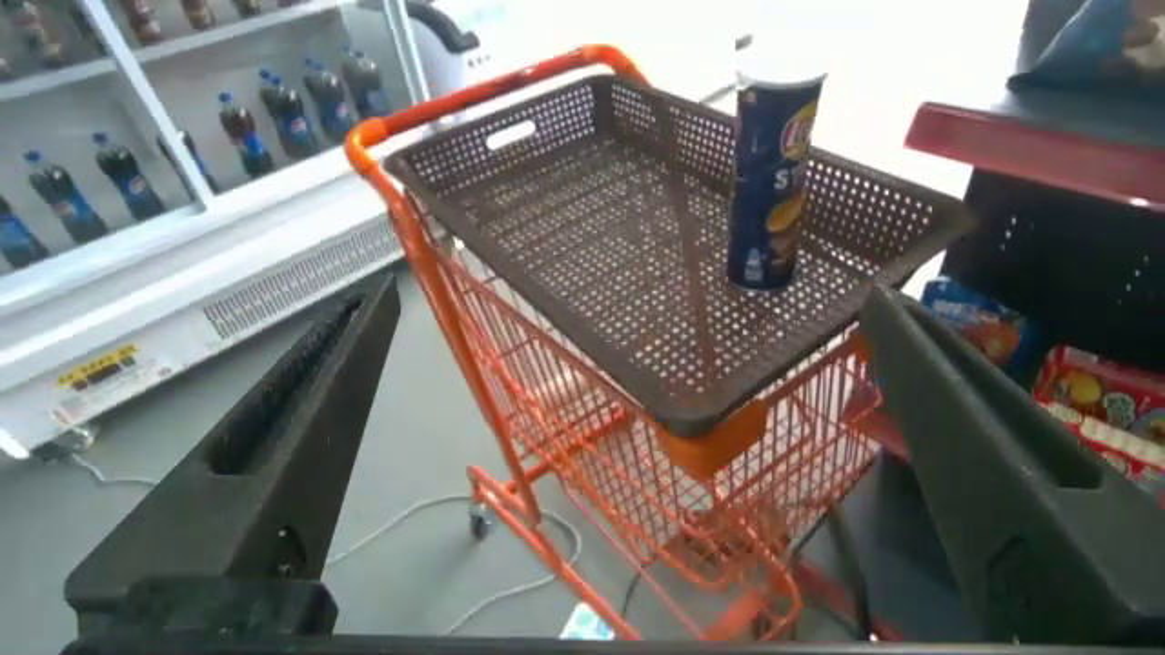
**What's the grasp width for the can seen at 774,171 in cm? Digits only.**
5.5

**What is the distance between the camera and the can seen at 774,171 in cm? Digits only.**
47.8

